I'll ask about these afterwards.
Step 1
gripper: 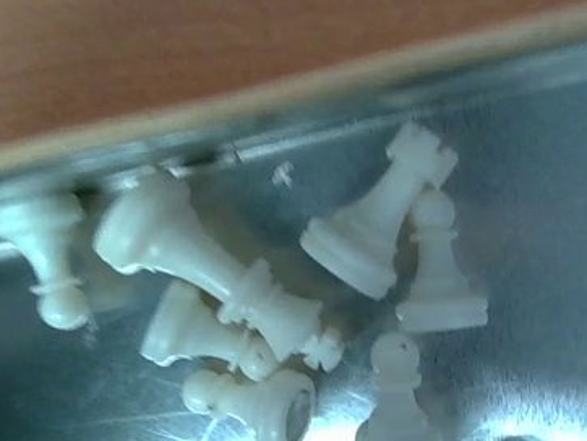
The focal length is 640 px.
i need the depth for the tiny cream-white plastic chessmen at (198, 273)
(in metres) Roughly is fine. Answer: 0.11
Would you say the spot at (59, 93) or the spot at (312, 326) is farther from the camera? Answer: spot at (59, 93)
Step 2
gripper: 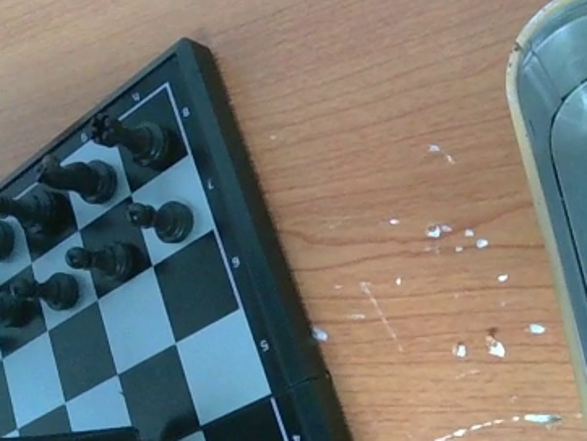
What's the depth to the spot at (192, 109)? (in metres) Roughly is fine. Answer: 0.25
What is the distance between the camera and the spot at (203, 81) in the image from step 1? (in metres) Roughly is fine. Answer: 0.13
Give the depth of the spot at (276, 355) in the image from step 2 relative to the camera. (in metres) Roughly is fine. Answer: 0.21
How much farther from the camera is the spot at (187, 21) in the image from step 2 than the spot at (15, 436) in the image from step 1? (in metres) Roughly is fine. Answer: 0.14
